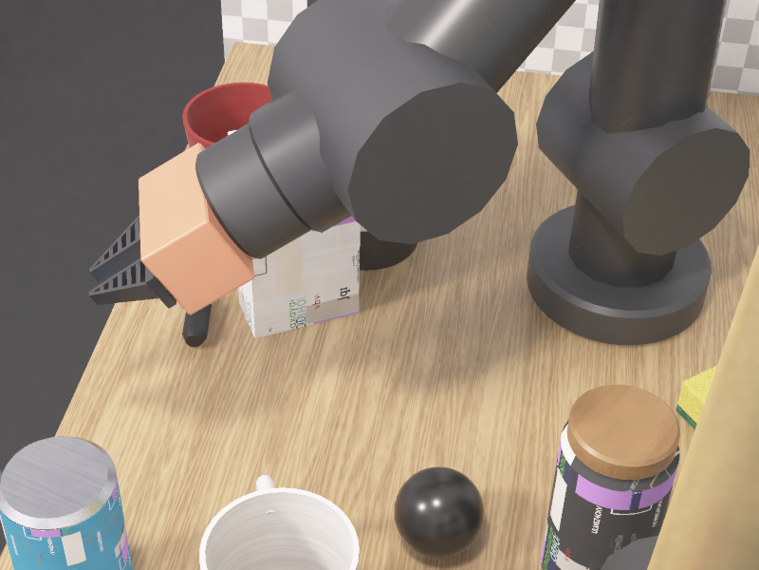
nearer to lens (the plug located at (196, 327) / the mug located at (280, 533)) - The mug.
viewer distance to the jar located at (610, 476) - 0.736 m.
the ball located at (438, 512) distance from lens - 0.809 m.
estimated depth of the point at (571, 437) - 0.748 m.
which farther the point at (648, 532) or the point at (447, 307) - The point at (447, 307).
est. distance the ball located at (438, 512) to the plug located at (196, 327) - 0.259 m.
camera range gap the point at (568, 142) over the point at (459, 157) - 0.206 m.
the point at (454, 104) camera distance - 0.711 m.
